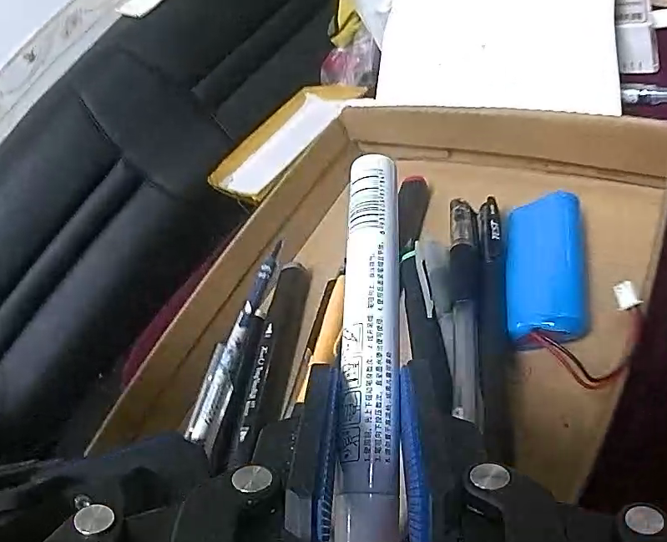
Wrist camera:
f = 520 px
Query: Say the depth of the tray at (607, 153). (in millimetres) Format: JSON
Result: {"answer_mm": 207}
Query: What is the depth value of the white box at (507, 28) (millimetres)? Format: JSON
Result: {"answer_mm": 259}
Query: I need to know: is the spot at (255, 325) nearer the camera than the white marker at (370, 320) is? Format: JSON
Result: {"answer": false}
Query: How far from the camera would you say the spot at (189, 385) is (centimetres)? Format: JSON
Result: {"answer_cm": 26.7}
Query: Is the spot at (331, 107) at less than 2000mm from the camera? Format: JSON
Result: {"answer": true}
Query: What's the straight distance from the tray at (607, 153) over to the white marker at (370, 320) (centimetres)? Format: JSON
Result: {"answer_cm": 15.7}
